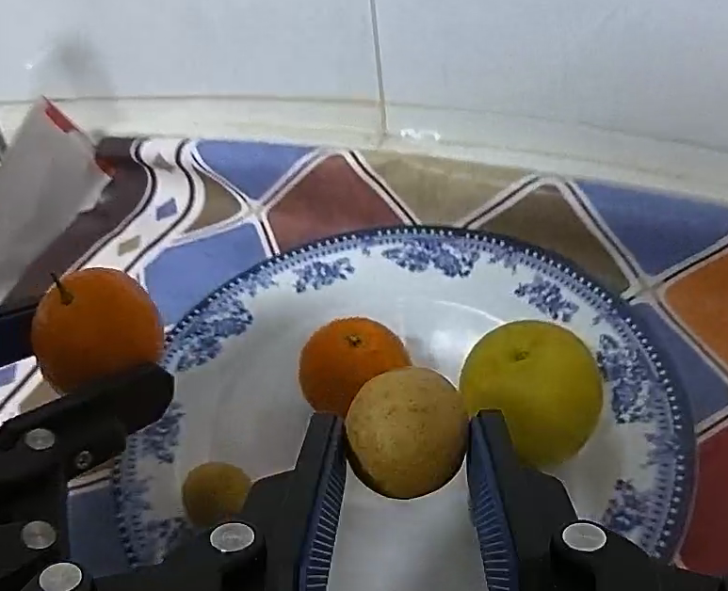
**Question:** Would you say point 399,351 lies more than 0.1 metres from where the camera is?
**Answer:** yes

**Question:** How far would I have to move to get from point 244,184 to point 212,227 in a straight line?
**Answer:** 0.033 metres

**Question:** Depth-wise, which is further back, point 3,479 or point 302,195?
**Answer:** I think point 302,195.

